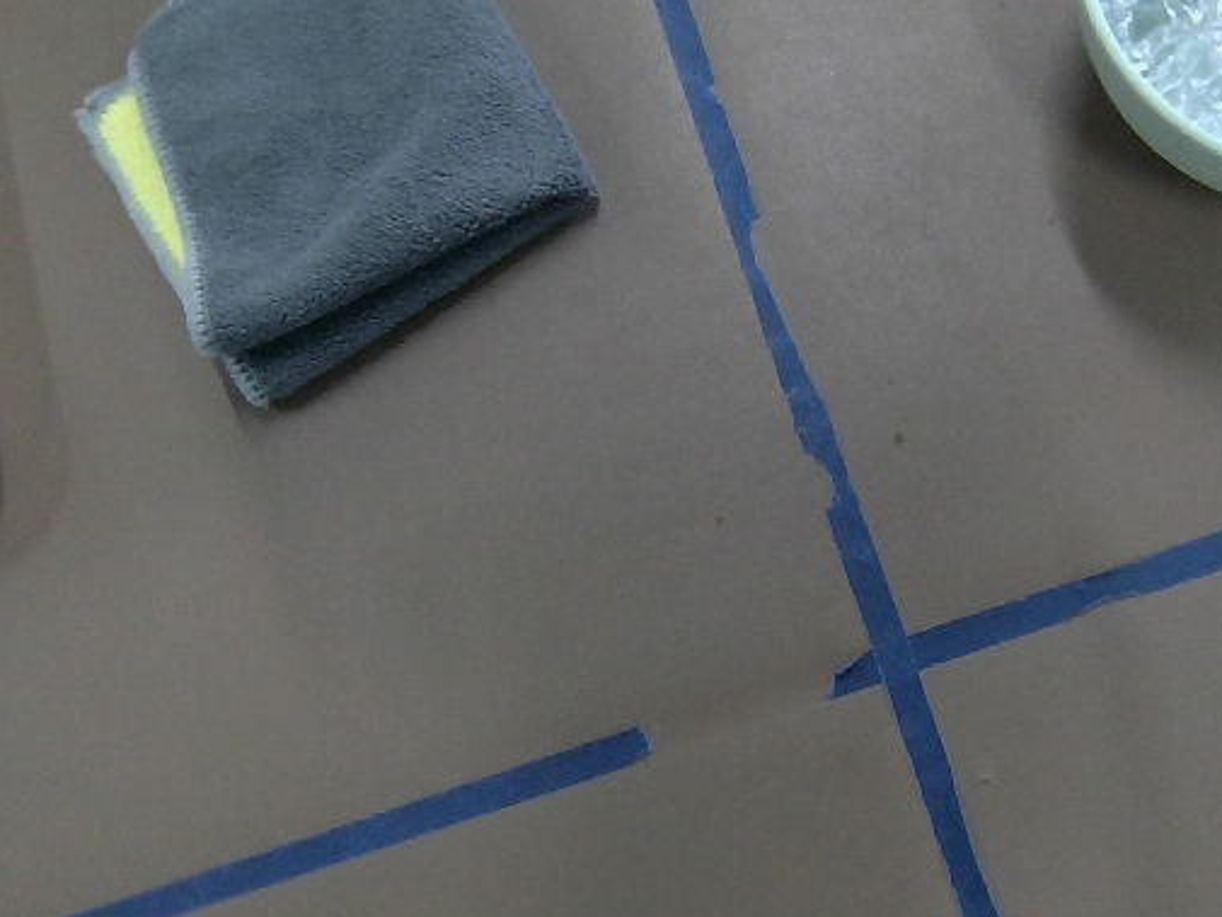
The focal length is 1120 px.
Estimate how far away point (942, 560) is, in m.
0.306
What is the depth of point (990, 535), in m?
0.305
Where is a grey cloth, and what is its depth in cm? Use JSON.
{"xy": [359, 134], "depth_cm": 32.9}
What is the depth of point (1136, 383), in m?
0.305
